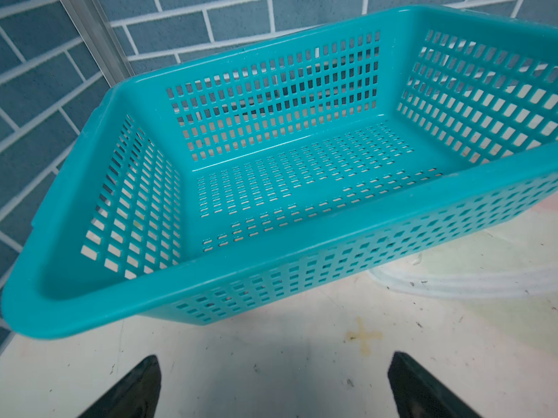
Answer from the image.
In this photo, of the point at 137,172 and the point at 355,107, the more distant one is the point at 355,107.
The point at 415,129 sits 30 centimetres from the camera.
Ranking the point at 405,80 and the point at 254,392 by depth, the farther comes out as the point at 405,80.
Comparing how far the point at 30,213 and the point at 59,92 are from the camera, the farther is the point at 59,92.
The direct distance between the point at 254,392 and the point at 137,172 works out to 19 centimetres.
In the real scene, the point at 355,107 and the point at 405,80 are separated by 6 centimetres, point to point.
